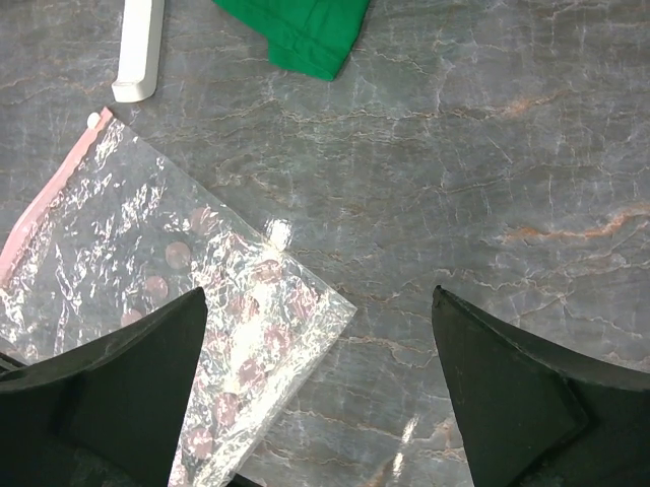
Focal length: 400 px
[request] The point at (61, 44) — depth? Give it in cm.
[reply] 41.6 cm
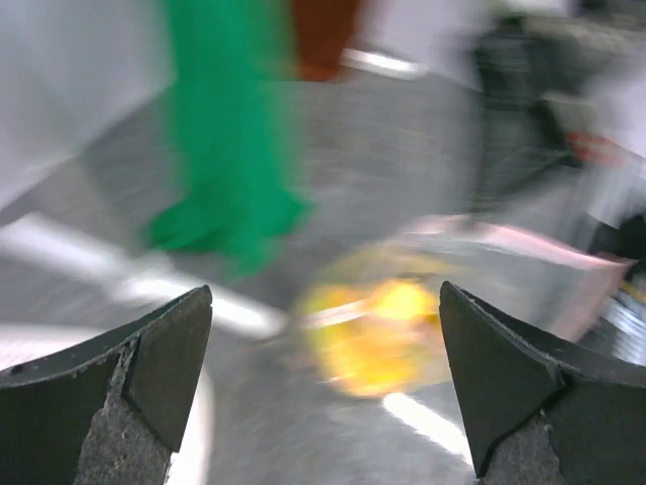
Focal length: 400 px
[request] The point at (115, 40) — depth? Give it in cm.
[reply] 57.4 cm
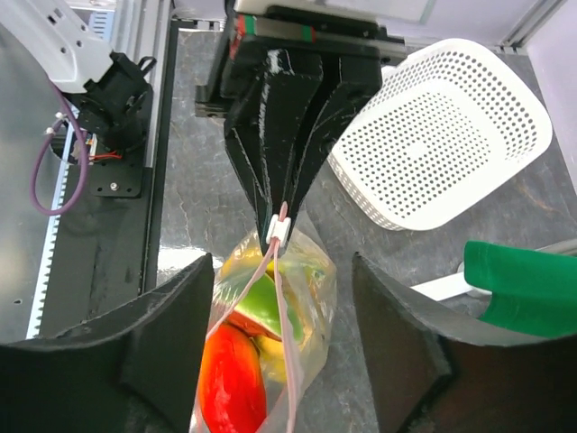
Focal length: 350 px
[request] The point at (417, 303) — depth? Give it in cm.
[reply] 9.4 cm
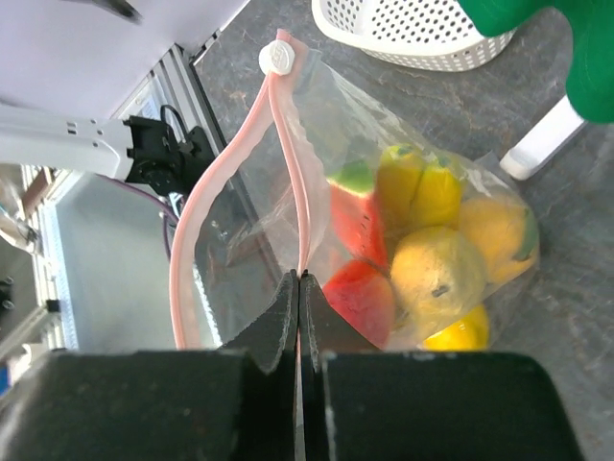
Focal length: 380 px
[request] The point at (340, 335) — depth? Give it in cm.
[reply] 8.7 cm
